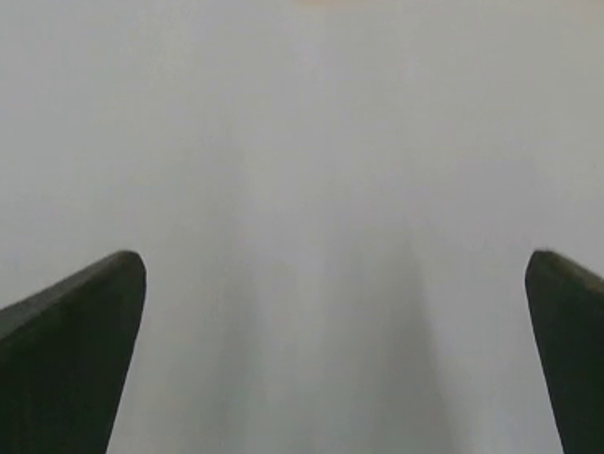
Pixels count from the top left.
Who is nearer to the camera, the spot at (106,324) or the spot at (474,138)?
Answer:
spot at (106,324)
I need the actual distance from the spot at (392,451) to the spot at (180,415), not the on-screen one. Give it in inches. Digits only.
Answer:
2.6
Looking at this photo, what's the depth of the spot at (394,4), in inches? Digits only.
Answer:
10.6
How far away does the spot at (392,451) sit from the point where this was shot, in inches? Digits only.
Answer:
8.0
